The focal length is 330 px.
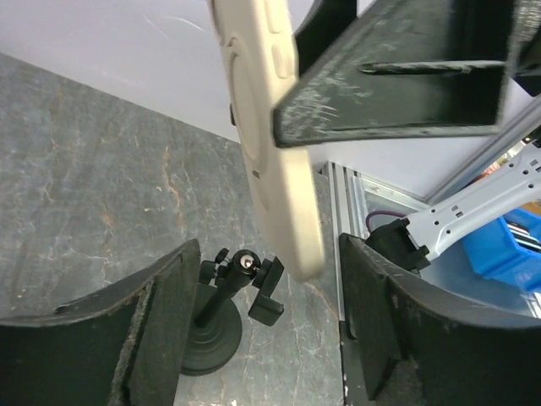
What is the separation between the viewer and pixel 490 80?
0.114 metres

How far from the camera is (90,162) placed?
1.656ft

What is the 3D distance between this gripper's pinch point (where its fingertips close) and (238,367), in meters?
0.321

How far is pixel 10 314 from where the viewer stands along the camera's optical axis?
13.66 inches

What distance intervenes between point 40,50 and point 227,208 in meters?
0.460

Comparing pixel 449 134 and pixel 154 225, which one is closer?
pixel 449 134

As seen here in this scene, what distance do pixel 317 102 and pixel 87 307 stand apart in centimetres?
8.7

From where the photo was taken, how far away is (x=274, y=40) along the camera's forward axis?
0.105 metres

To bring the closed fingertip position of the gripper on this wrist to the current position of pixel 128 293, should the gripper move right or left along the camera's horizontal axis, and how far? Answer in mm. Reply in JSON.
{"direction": "left", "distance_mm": 37}

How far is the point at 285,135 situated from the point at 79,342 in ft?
0.260

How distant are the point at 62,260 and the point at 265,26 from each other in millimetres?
412

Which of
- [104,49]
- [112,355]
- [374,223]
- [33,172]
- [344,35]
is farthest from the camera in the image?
[374,223]

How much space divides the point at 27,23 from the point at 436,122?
73.0 cm

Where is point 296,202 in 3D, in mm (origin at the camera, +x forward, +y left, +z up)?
(121, -8, 1)

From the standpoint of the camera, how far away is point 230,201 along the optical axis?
1.880 ft

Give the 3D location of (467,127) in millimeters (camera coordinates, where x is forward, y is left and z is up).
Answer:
(117, -69, 27)

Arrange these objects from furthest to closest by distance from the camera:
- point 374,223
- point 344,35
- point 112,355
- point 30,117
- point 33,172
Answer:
point 374,223 → point 30,117 → point 33,172 → point 344,35 → point 112,355

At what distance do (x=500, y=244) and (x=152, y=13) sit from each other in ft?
2.620

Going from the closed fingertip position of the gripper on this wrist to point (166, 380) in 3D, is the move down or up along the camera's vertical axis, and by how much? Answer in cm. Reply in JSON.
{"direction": "down", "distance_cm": 3.6}

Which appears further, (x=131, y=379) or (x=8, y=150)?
(x=8, y=150)

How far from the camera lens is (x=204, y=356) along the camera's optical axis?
386 mm

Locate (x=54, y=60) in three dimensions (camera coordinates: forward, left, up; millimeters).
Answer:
(614, 414, 269)

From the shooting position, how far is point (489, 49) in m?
0.113

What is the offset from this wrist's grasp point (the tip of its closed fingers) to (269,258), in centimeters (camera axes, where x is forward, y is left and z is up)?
(38.3, 0.8, -6.9)

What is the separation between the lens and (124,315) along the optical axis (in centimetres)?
7.4

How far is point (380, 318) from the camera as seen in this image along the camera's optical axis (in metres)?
0.094

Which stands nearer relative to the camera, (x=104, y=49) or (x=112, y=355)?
(x=112, y=355)
